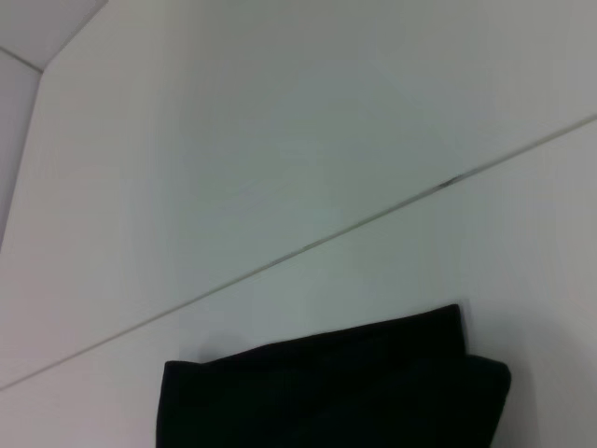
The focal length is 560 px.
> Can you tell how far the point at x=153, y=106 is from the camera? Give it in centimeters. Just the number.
67.6
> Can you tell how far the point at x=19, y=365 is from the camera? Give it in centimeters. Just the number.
67.6
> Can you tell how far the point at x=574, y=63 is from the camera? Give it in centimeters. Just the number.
32.0
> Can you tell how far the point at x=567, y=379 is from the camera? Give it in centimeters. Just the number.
26.3
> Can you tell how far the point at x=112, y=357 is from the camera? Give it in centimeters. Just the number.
54.2
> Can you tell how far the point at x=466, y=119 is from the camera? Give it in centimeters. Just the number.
35.6
